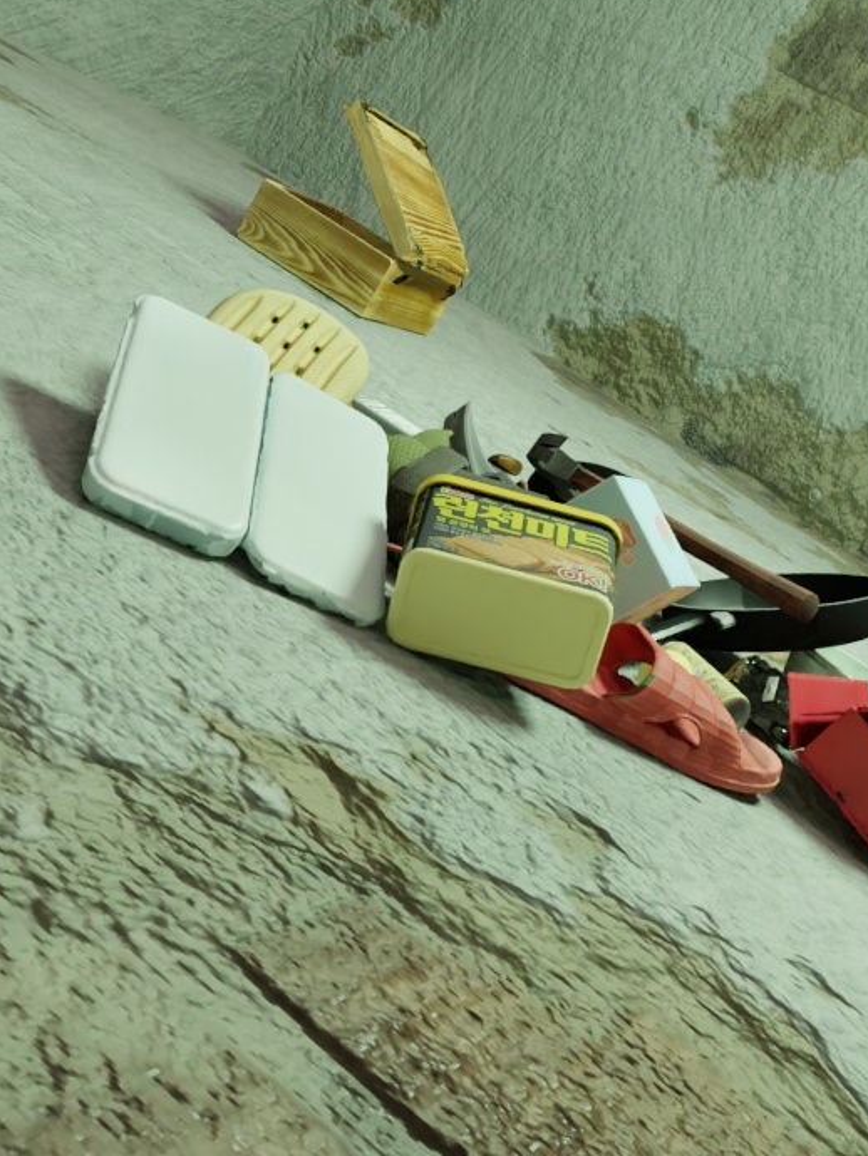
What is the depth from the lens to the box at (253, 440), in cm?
90.6
